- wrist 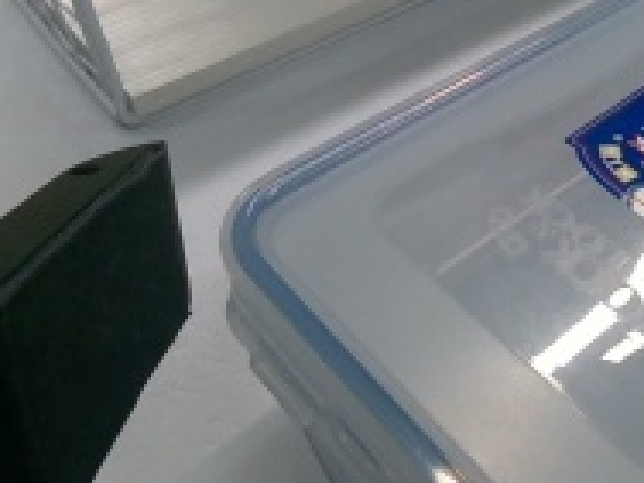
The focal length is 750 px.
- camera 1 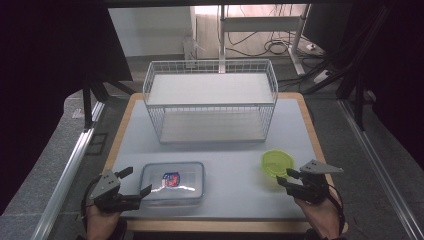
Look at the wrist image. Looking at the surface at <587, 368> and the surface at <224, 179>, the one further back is the surface at <224, 179>.
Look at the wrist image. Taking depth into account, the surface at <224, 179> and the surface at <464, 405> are 15.8 cm apart.
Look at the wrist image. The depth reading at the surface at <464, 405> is 12.5 cm.
